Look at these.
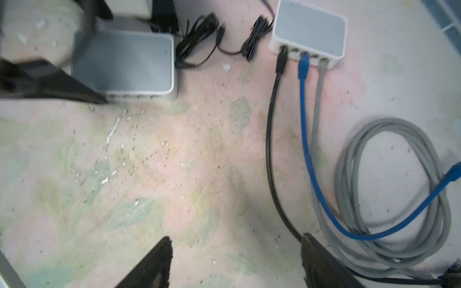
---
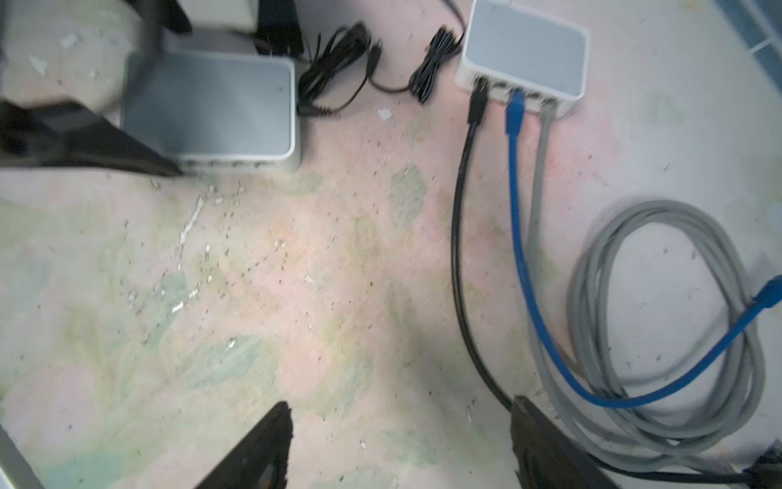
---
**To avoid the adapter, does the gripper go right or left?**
left

